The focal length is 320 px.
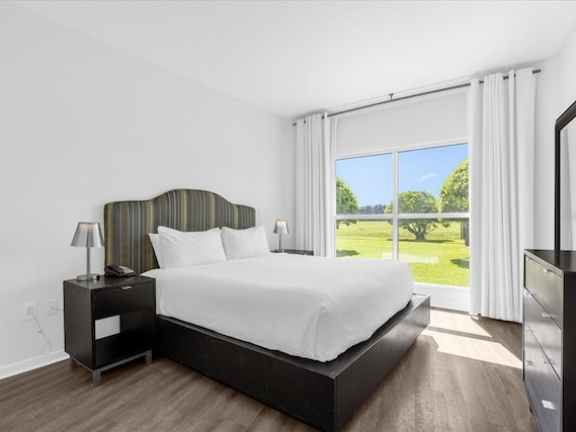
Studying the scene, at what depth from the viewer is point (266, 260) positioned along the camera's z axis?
3270 mm

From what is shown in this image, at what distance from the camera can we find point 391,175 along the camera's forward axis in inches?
176

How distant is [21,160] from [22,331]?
1.26m

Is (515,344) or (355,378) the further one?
(515,344)

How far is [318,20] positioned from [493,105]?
220cm

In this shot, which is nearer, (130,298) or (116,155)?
(130,298)

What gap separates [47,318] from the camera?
7.94ft

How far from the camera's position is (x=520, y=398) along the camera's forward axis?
2.00 meters

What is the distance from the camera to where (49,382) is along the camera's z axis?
2126 mm

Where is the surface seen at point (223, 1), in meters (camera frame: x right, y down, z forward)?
(-0.47, -1.53, 2.26)

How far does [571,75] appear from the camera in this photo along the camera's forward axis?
9.25ft

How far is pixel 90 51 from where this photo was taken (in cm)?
269

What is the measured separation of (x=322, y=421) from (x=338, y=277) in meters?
0.90

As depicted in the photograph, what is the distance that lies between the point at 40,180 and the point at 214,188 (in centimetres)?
177

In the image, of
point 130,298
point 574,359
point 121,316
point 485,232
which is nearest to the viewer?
point 574,359

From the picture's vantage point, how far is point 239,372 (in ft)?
6.37

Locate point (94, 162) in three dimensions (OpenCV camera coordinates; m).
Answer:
(-1.68, -0.46, 2.71)

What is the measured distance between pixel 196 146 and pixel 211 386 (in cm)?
253

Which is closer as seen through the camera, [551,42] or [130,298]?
[130,298]

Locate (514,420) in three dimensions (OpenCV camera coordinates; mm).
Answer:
(1232, 1114, 1779)

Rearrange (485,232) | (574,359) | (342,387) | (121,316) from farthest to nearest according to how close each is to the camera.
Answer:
(485,232), (121,316), (342,387), (574,359)

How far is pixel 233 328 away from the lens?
2.03 metres

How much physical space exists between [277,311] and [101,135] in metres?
2.22
